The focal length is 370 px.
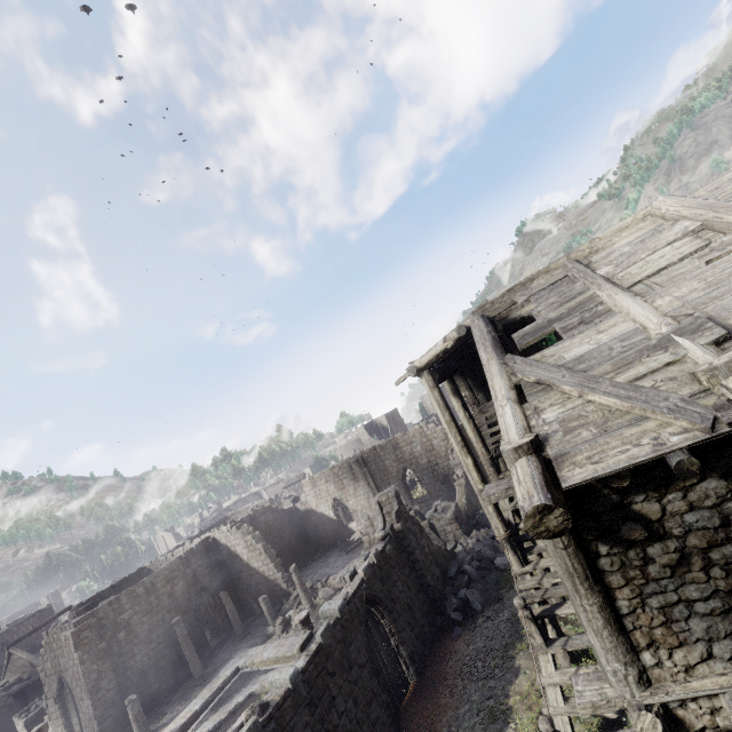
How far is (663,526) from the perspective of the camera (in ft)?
15.3

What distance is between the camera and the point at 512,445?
17.4ft

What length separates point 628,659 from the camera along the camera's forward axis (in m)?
4.71

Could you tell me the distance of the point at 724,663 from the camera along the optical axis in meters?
4.40

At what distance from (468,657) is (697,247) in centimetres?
1392

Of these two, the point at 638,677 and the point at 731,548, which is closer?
the point at 731,548

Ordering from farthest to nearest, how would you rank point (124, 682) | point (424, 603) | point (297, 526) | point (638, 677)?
point (297, 526) > point (124, 682) > point (424, 603) > point (638, 677)

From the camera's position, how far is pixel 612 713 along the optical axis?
7.37 meters

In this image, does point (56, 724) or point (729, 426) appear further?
point (56, 724)

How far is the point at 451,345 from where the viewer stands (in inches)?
413

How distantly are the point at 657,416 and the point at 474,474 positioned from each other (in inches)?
255

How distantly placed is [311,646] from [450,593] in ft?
26.7

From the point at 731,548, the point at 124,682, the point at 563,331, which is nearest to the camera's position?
the point at 731,548

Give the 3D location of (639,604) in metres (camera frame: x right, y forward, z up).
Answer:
(3.55, 4.75, -3.09)

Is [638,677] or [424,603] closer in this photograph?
[638,677]

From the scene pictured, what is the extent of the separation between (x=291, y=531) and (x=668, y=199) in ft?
124

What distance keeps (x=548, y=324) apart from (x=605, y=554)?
4.38 metres

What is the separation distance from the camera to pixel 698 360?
4656mm

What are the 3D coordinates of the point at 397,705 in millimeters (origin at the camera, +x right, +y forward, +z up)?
(1044, 12148, -11256)

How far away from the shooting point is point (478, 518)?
22656mm

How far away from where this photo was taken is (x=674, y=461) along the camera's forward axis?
159 inches

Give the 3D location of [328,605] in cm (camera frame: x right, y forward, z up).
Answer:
(-118, 1166, -763)

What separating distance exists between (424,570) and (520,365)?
1280 centimetres
